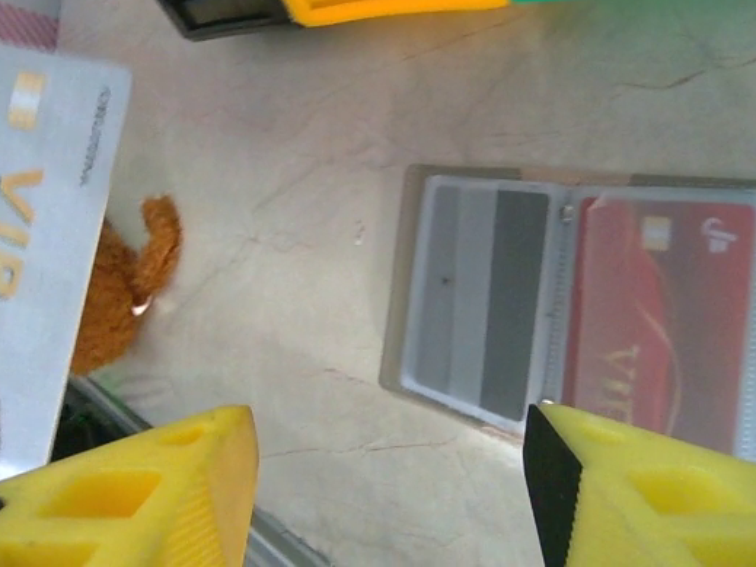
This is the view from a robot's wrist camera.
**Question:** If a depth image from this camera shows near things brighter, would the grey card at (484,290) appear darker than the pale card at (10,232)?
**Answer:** yes

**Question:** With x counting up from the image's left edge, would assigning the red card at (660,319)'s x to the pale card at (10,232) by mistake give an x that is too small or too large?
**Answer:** too large

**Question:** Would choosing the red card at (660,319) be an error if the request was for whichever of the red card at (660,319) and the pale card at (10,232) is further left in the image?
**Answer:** yes

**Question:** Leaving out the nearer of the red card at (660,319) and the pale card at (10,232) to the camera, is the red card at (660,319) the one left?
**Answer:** yes

